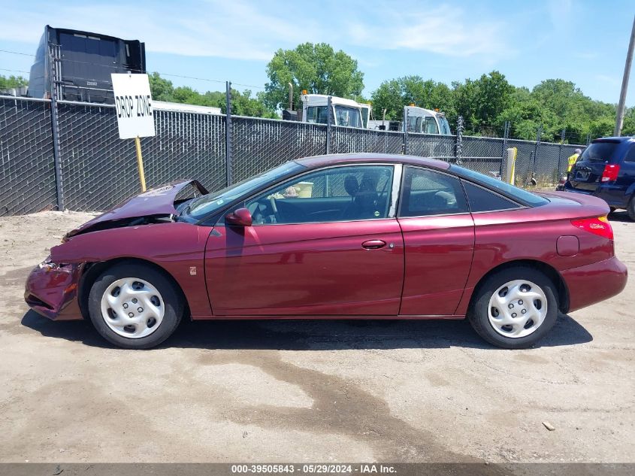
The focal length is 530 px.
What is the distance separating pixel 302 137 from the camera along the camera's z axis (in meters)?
12.8

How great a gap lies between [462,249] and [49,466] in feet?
10.4

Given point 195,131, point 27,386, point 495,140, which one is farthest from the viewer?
point 495,140

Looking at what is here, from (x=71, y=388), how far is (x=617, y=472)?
3418 mm

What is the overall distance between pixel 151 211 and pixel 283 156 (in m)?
8.31

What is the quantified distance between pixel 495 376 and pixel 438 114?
17.5 metres

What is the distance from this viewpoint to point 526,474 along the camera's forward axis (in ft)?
9.36

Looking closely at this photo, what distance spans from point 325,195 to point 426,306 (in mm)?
1304

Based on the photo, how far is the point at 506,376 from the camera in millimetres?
4008

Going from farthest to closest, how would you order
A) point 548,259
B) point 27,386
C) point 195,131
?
1. point 195,131
2. point 548,259
3. point 27,386

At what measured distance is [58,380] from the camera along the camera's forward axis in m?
3.75

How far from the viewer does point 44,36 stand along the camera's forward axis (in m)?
12.4

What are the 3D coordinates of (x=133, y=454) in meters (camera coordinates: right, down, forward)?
(-1.02, 1.20, 2.94)

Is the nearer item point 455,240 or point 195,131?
point 455,240

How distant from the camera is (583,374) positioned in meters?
4.07

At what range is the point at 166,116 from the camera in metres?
10.7

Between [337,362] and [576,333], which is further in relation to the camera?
[576,333]

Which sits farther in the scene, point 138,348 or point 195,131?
point 195,131

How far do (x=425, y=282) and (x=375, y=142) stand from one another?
1055 cm

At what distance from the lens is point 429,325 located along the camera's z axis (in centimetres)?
505

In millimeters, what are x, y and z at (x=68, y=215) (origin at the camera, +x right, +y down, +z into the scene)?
(-4455, -404, 9516)

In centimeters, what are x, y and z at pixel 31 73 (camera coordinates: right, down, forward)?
(-762, -438, 1415)

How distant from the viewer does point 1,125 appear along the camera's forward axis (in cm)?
876
